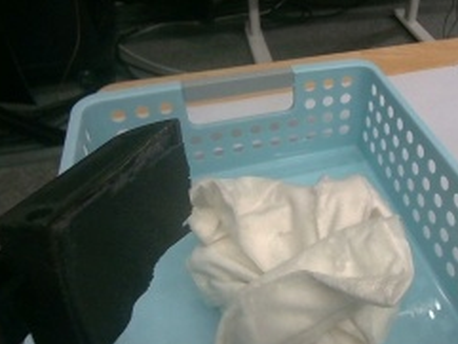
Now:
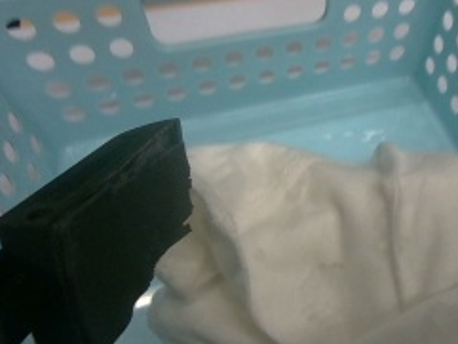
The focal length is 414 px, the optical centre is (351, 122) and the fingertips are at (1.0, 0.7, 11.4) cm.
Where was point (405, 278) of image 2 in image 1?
[320, 230]
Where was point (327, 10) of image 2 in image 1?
[294, 102]
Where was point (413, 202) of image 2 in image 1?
[327, 193]
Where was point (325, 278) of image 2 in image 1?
[282, 239]
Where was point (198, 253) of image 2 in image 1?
[214, 221]
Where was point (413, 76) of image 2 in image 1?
[357, 145]
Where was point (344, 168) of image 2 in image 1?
[296, 184]
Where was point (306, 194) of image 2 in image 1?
[274, 199]
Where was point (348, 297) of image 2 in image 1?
[293, 246]
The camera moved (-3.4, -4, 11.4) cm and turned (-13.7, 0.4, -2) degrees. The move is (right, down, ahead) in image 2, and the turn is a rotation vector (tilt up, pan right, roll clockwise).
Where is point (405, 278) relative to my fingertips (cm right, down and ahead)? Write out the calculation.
Match in image 1: (320, 230)
Lens distortion: small
Corrected for the turn = (320, 230) rotated by (13.7, -0.4, 2) degrees = (316, 128)
Parallax in y = 128 - 278 = -150 px
Pixels from centre = 128 - 122 = 6 px
Depth = (focal length * move down - pixels from centre * move ahead) / parallax = (414 * (-4) - 6 * 11.4) / (-150) = (-1656 - 68.4) / (-150) = -1724.4 / (-150) = 11.5 cm
Right of the camera = (x - centre x) * depth / focal length = (405 - 351) * 11.5 / 414 = 1.5 cm
Down from the camera = (y - centre y) * depth / focal length = (278 - 122) * 11.5 / 414 = 4.3 cm
From the fingertips = (right, down, depth) - fingertips = (1.5, 4.3, 11.5) - (1.0, 0.7, 11.4) = (0.5, 3.6, 0.1) cm
Between the fingers? no
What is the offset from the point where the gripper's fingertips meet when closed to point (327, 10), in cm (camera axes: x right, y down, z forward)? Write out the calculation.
Match in image 1: (294, 102)
Lens distortion: small
Corrected for the turn = (294, 102) rotated by (13.7, -0.4, 2) degrees = (291, -3)
Parallax in x = 291 - 327 = -36 px
Pixels from centre = 291 - 351 = -60 px
Depth = (focal length * move right - pixels from centre * move ahead) / parallax = (414 * (-3.4) - (-60) * 11.4) / (-36) = (-1407.6 - (-684)) / (-36) = -723.6 / (-36) = 20.1 cm
Right of the camera = (x - centre x) * depth / focal length = (327 - 351) * 20.1 / 414 = -1.2 cm
Down from the camera = (y - centre y) * depth / focal length = (10 - 122) * 20.1 / 414 = -5.4 cm
From the fingertips = (right, down, depth) - fingertips = (-1.2, -5.4, 20.1) - (1.0, 0.7, 11.4) = (-2.2, -6.1, 8.7) cm
Between the fingers? no
